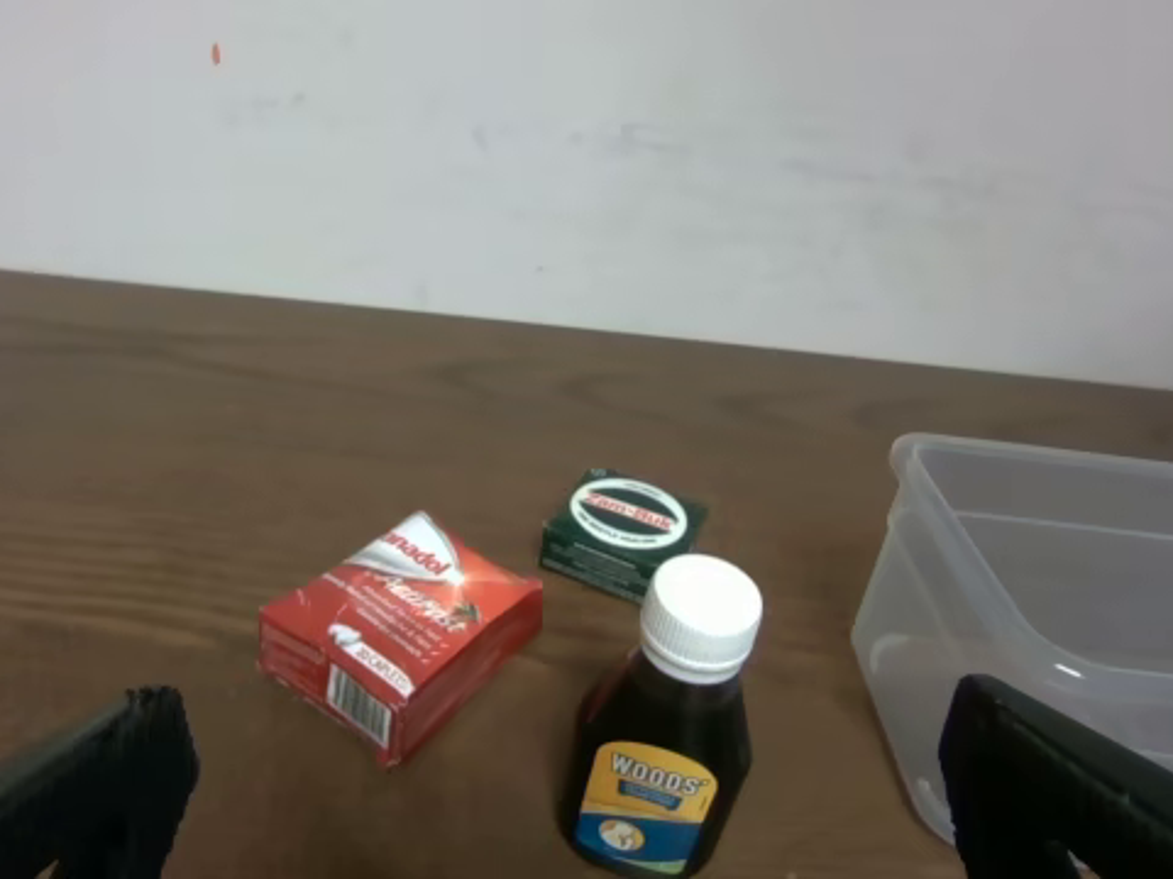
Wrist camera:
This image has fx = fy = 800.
Is the white cap small enough across to fit a 0.01 m opening?
No

Measured side to side, is the red box at x=387, y=638 larger than 0.046 m?
Yes

Using depth, how far is the white cap at x=702, y=606 from the red box at x=387, y=638?
0.127 m

Now find how far the dark bottle at x=658, y=760 is from the dark green Zam-Buk ointment box at x=626, y=523.
0.159 m

